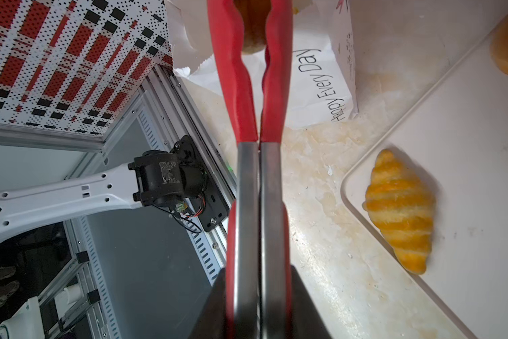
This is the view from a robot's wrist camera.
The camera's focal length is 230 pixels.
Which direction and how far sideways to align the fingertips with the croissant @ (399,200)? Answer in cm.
right 17.9
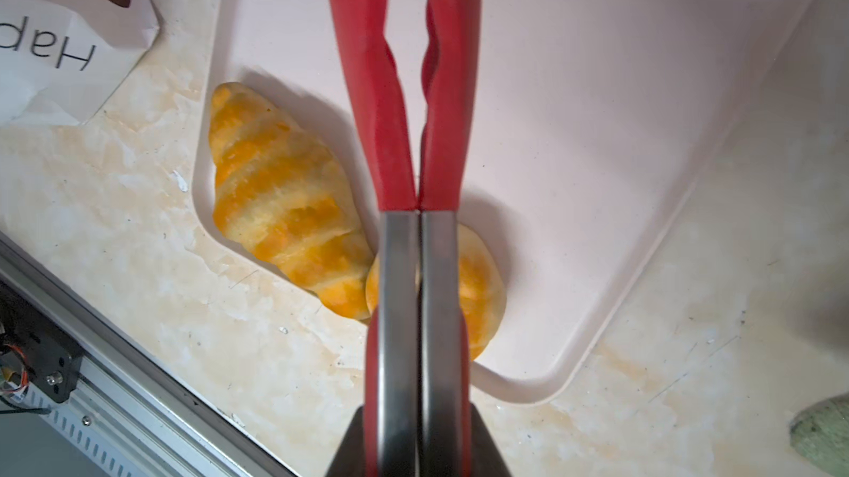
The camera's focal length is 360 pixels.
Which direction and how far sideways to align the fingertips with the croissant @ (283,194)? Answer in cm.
left 7.0
